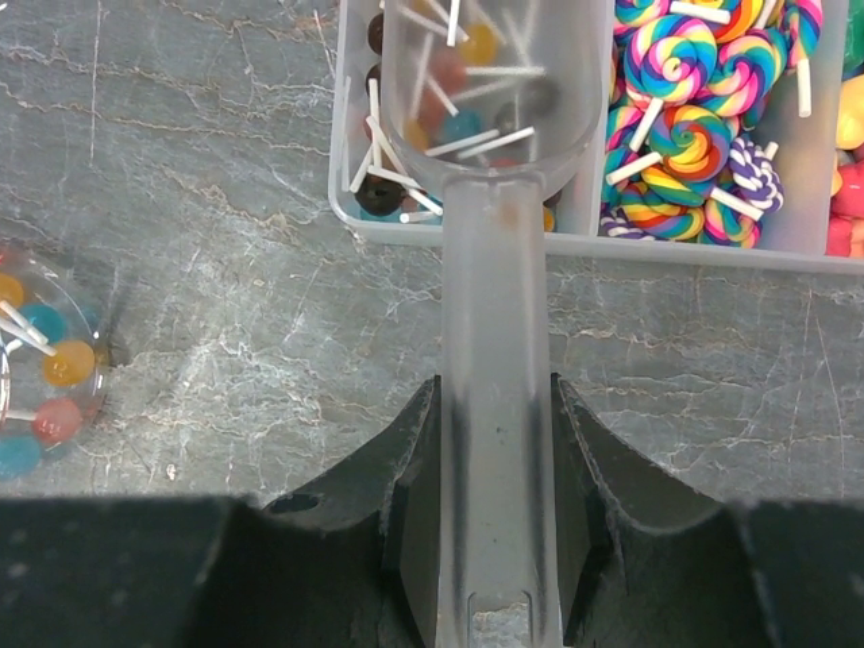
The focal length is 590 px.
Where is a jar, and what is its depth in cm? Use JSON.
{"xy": [22, 340], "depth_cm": 18.7}
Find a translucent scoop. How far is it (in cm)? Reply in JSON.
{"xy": [490, 100], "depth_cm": 14.5}
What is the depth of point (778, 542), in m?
0.033
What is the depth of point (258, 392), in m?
0.208
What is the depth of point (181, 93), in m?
0.200
